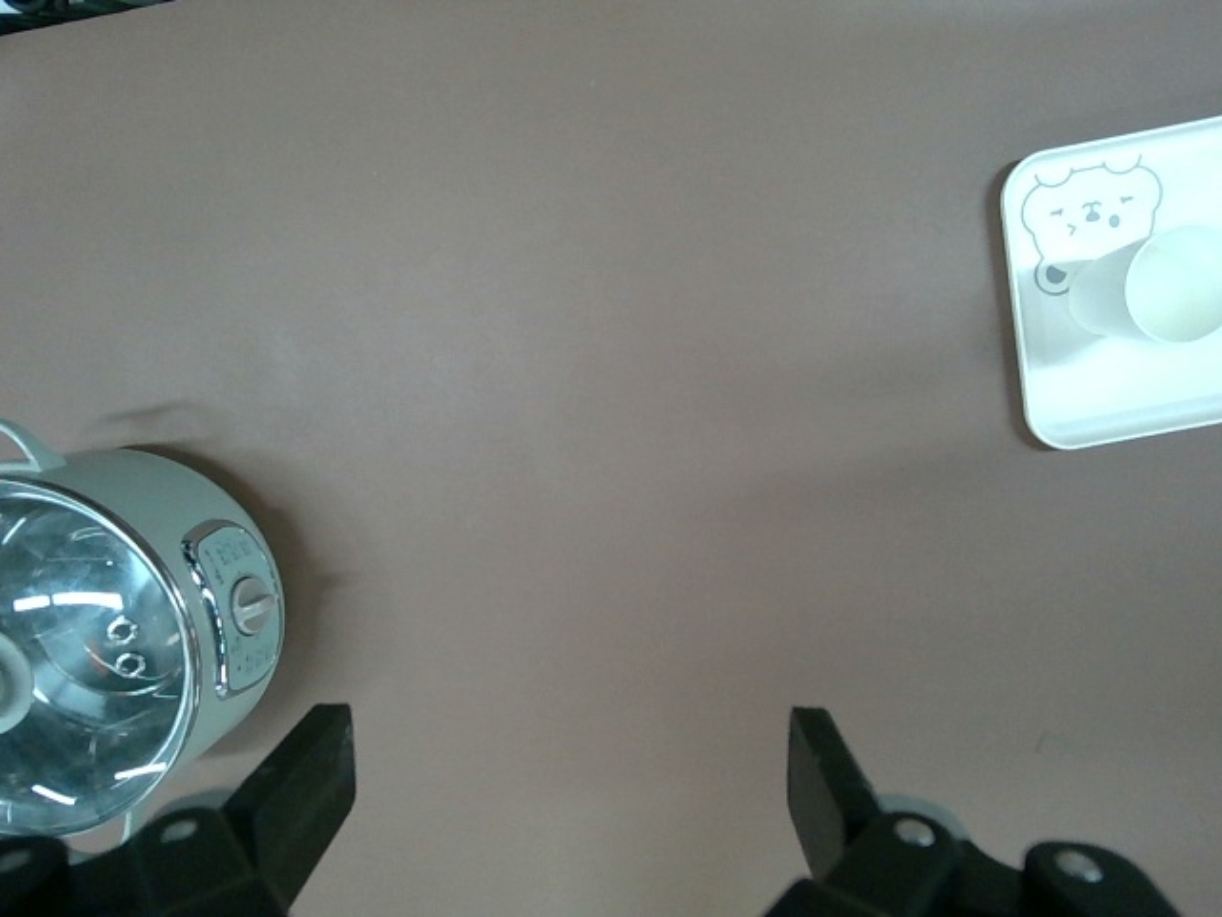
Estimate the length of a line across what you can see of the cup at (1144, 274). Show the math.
Real span ≈ 6.4 cm
Edges: (1144, 239), (1144, 339)
Span in the image = 339 - 239 = 100 px
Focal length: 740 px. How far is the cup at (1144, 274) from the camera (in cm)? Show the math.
Depth = focal length × real span / span in the image = 740 × 6.4 / 100 = 47.4 cm
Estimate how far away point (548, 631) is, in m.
0.598
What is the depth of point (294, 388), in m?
0.578
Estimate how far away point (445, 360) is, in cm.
57.2
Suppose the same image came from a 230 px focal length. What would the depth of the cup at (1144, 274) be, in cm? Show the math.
Depth = focal length × real span / span in the image = 230 × 6.4 / 100 = 14.7 cm
